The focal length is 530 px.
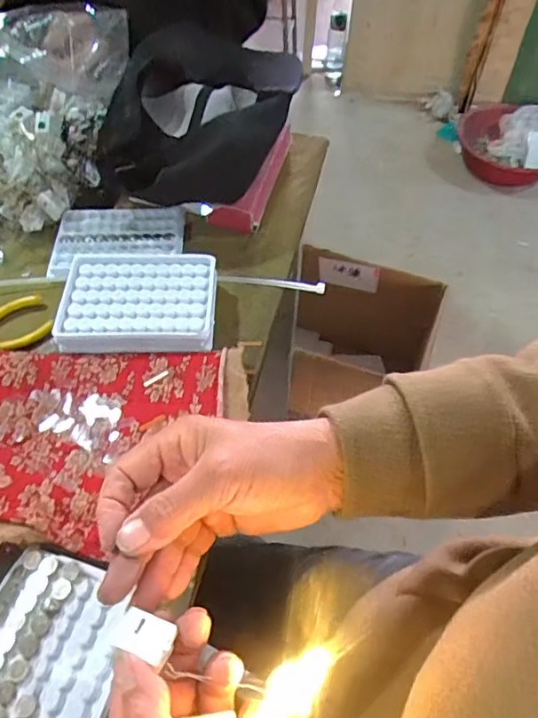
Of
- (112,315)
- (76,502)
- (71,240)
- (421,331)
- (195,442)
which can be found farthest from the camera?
(421,331)

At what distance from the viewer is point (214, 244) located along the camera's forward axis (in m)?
0.545

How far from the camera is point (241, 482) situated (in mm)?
260

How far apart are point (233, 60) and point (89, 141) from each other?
18.6cm

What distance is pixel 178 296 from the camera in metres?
0.457

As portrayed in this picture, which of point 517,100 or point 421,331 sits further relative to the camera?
point 517,100

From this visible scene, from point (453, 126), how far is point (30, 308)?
6.022ft

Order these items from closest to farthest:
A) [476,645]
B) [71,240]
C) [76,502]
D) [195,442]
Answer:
[476,645], [195,442], [76,502], [71,240]

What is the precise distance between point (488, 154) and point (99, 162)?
153.6 centimetres

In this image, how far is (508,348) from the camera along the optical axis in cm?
141.2

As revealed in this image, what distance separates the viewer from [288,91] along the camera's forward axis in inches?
20.80

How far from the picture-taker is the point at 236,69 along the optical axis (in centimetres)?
57.3

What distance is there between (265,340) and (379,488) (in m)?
0.206

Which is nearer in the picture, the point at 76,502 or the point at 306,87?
the point at 76,502

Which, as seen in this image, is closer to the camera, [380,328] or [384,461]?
[384,461]

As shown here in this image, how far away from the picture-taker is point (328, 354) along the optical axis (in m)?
1.300

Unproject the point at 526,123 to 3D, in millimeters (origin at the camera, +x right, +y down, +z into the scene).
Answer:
(815, -742, 1666)

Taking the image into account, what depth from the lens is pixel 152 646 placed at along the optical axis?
0.235 m

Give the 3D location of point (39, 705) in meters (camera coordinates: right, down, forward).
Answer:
(-0.129, 0.195, 0.297)

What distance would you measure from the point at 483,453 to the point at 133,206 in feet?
1.426

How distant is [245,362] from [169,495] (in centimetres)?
20.4

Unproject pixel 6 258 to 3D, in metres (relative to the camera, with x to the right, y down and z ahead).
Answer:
(-0.258, -0.099, 0.518)

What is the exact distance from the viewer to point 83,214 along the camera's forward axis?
0.547 m
